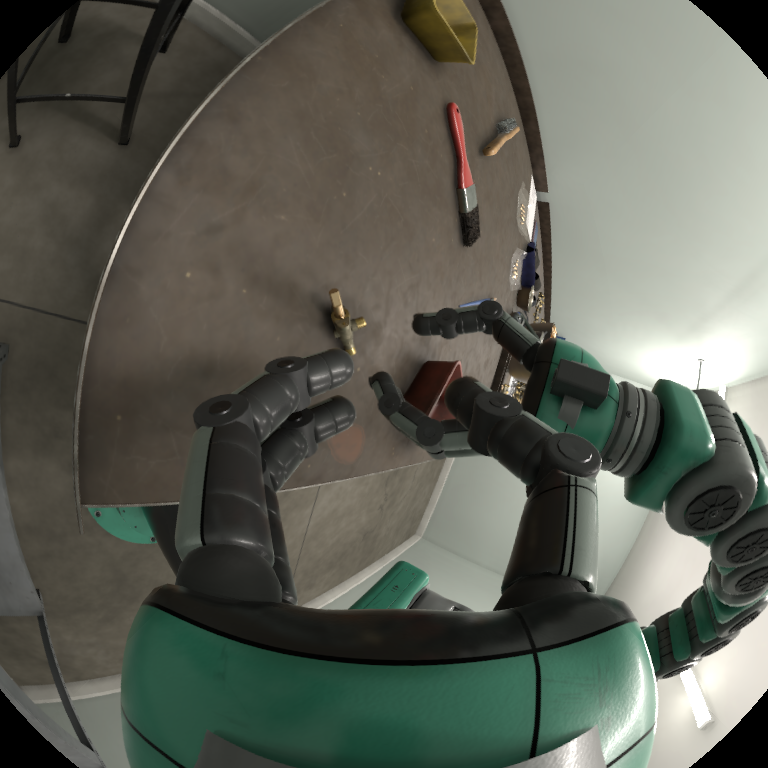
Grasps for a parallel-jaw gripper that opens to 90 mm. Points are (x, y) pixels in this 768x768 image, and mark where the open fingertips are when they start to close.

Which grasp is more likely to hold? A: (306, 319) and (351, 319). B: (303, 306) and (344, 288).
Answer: B

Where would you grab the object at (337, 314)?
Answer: [[312, 315], [345, 295]]

